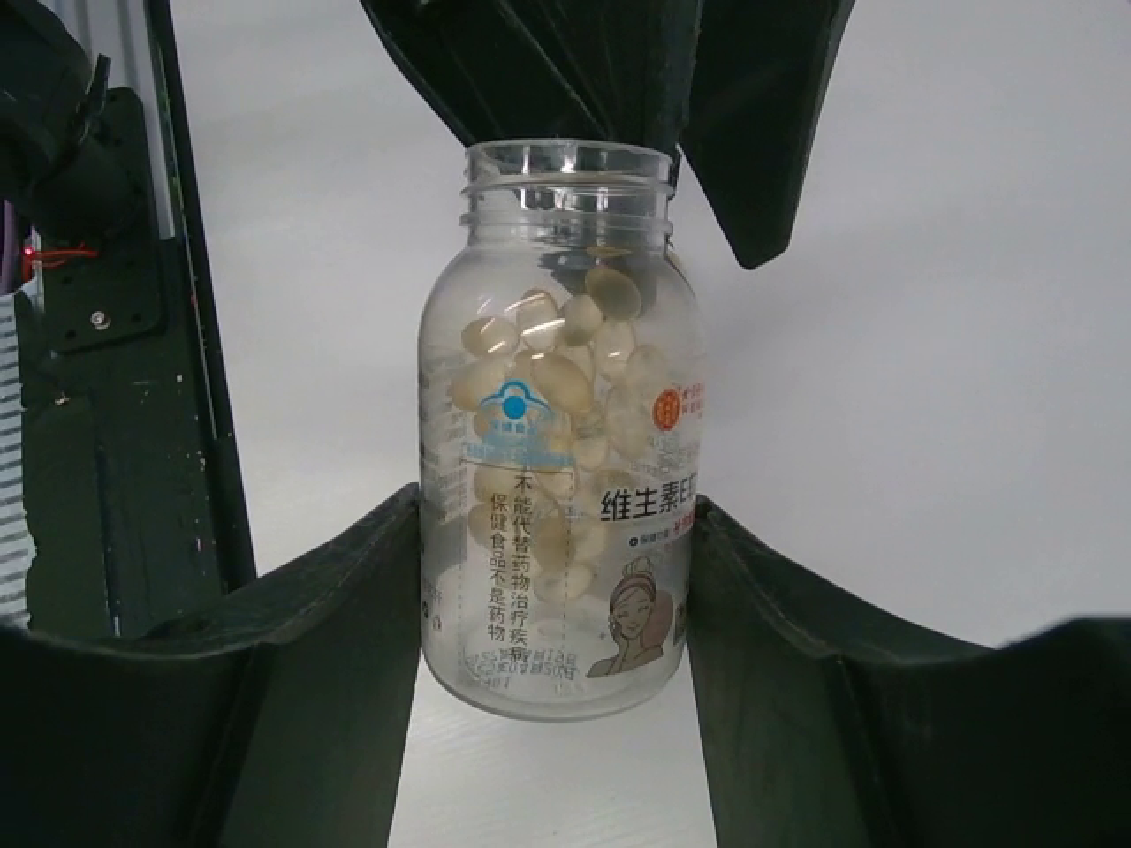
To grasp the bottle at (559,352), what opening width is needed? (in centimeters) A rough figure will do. about 5 cm
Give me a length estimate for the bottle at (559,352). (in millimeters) about 92 mm
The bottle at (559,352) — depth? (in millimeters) about 103 mm
